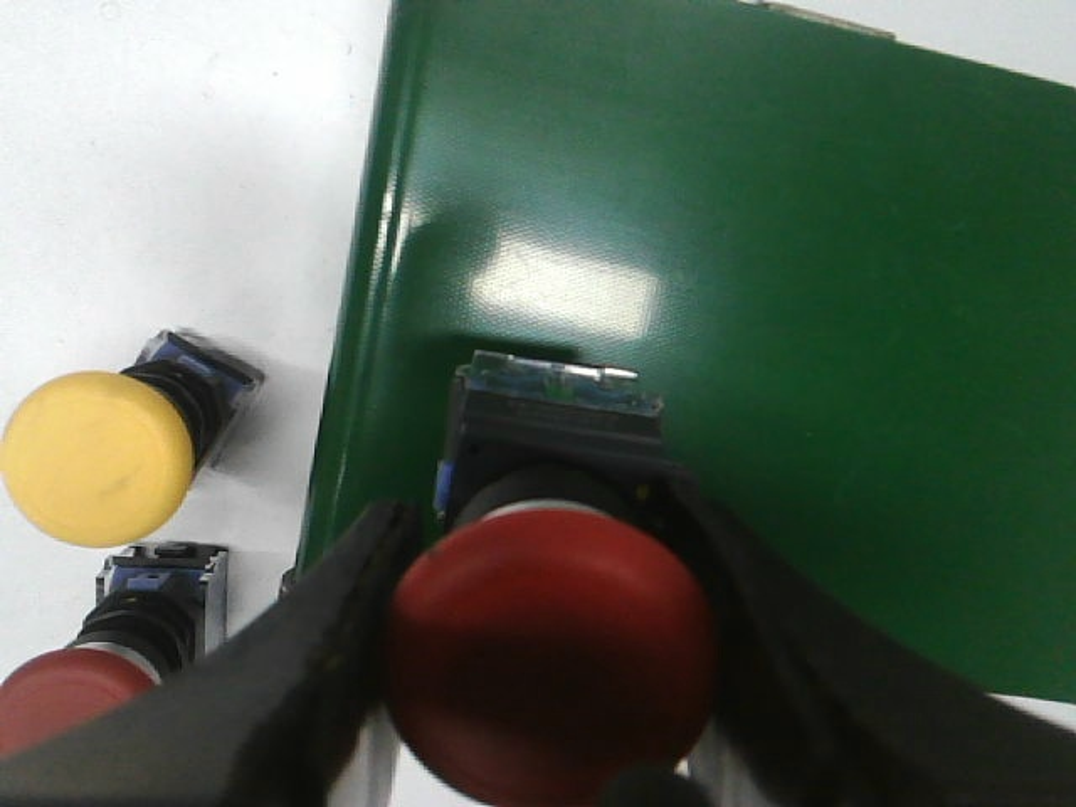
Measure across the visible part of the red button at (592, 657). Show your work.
Physical span ~ 3.7 cm
Edge pixels: (387, 657), (715, 657)
Span in the image = 715 - 387 = 328 px
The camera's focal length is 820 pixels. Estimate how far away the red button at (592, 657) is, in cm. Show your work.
Depth = focal length * physical span / span in the image = 820 * 3.7 / 328 = 9.2 cm
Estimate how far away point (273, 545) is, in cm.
25.5
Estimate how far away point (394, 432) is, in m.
0.186
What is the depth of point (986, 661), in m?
0.212
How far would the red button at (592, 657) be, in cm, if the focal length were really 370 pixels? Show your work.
Depth = focal length * physical span / span in the image = 370 * 3.7 / 328 = 4.2 cm
